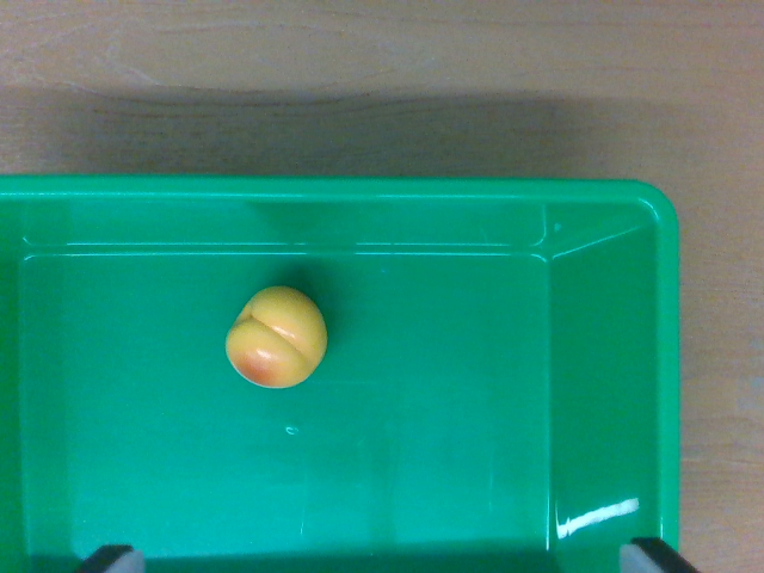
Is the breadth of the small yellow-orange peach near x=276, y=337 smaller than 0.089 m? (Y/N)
Y.

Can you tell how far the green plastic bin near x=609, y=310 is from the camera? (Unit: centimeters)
41.4 cm.

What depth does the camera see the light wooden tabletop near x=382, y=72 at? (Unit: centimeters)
48.2 cm.

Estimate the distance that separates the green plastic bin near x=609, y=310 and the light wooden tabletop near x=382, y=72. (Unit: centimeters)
21.3 cm.

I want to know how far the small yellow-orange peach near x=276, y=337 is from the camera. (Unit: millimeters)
429 mm.

